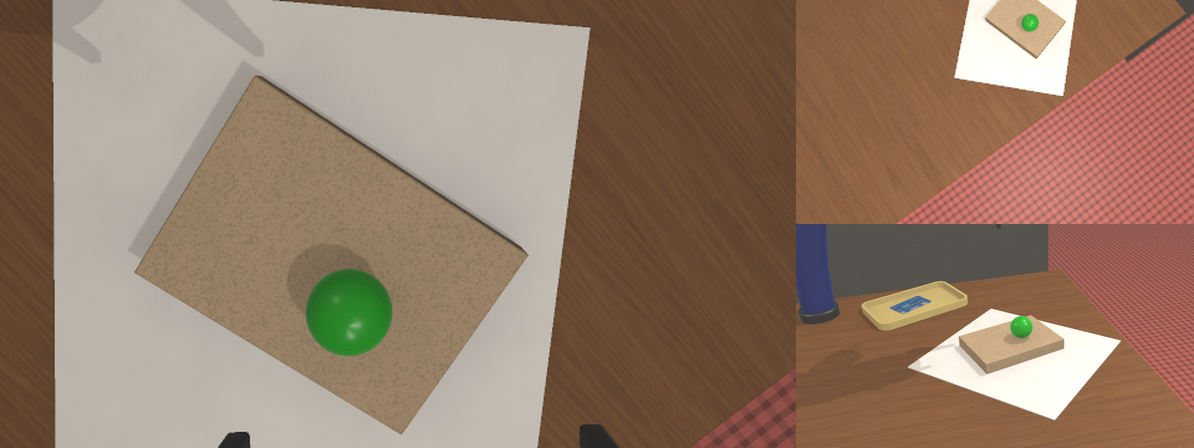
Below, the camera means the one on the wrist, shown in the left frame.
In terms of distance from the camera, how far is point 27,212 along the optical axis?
37.6 cm

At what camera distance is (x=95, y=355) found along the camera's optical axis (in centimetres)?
38.8

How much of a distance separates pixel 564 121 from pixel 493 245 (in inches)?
3.07

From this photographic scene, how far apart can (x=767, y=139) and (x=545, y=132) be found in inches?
4.75

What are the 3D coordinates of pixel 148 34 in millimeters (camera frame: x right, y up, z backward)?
(-129, 98, -358)

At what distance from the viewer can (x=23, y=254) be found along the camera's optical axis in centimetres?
38.0

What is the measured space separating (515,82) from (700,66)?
0.099 metres

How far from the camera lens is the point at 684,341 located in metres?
0.394

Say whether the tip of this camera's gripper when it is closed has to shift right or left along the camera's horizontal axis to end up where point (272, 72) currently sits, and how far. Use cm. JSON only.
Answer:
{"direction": "left", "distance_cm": 6.9}

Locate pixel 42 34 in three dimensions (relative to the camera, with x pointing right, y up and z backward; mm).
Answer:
(-185, 98, -359)

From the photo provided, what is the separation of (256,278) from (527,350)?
156 mm

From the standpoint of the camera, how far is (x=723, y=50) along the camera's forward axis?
36.6cm

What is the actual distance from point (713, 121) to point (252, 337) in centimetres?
27.2

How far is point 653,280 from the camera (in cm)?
38.7

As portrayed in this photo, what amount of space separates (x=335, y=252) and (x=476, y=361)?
10.5 centimetres

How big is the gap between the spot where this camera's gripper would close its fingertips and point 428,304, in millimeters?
218

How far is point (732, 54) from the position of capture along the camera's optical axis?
1.201 feet

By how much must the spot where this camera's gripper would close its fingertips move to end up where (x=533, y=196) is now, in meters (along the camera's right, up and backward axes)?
(0.070, 0.060, -0.231)

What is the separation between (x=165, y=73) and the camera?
362 millimetres

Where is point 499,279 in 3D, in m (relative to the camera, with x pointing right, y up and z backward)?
(0.053, -0.029, -0.361)

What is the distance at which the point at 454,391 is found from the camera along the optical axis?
395 millimetres
